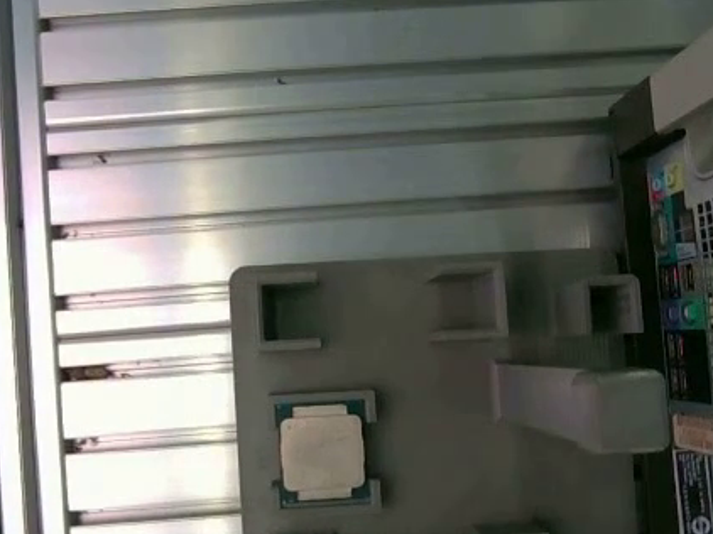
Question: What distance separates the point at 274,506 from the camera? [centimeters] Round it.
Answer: The point at 274,506 sits about 34 centimeters away.

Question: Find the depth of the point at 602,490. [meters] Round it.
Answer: 0.37 meters or so.

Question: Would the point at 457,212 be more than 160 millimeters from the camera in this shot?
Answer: Yes.

